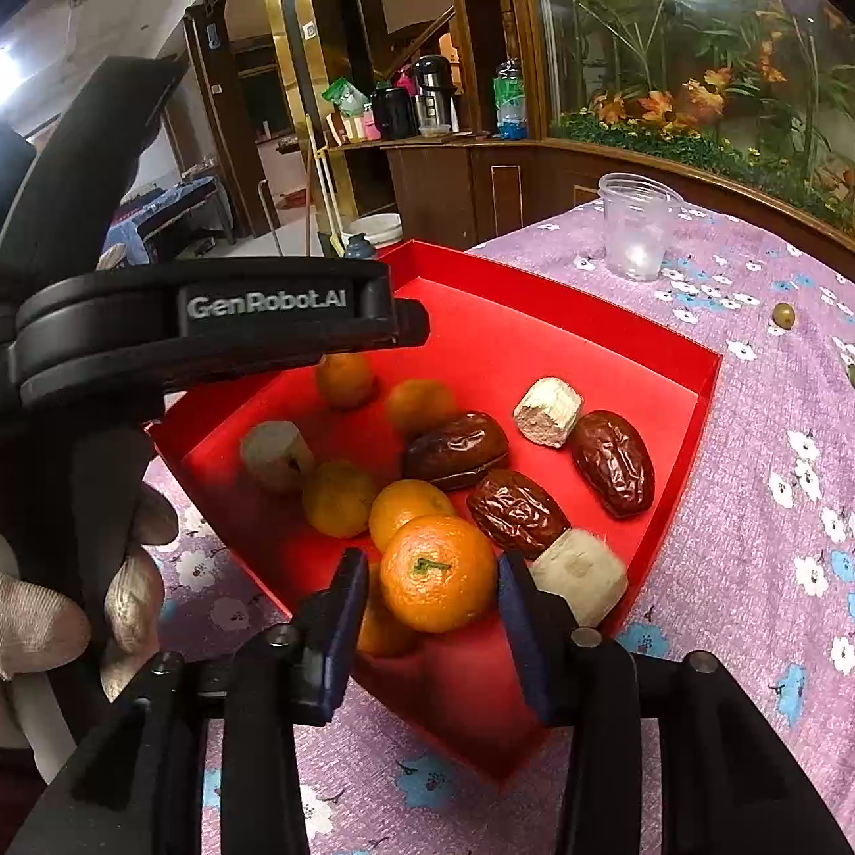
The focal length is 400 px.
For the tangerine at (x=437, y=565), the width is 3 cm.
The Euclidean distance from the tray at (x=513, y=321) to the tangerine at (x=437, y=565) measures 20 cm.
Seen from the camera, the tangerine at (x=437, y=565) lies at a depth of 11 cm.
